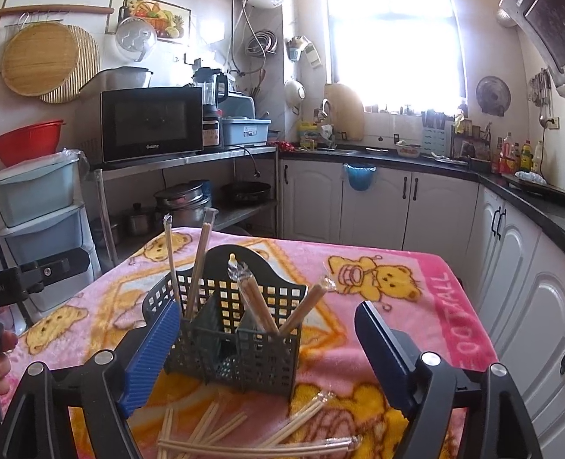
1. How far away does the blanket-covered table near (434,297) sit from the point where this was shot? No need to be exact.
About 437 mm
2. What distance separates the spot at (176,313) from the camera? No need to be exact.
About 108 mm
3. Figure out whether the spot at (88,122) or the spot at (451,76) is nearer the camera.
The spot at (88,122)
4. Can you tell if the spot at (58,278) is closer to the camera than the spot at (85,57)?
Yep
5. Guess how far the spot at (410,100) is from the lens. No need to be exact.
About 1709 mm
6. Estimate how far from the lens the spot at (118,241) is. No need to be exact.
About 1023 mm
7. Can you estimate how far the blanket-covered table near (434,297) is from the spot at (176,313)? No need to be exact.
About 483 mm
